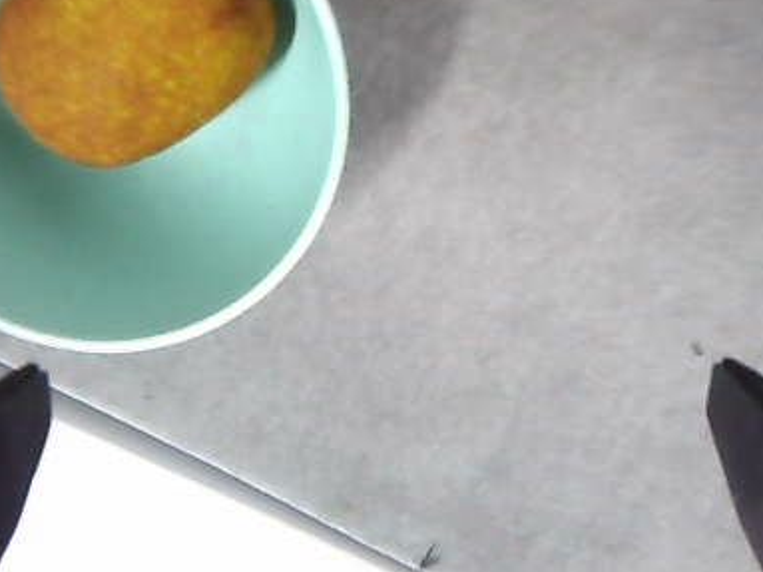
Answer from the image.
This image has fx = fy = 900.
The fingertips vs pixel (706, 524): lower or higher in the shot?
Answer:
higher
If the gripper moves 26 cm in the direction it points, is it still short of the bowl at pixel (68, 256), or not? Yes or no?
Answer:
no
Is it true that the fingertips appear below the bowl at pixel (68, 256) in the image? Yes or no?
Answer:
yes
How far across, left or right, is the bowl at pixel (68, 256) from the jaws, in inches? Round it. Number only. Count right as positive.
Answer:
-3
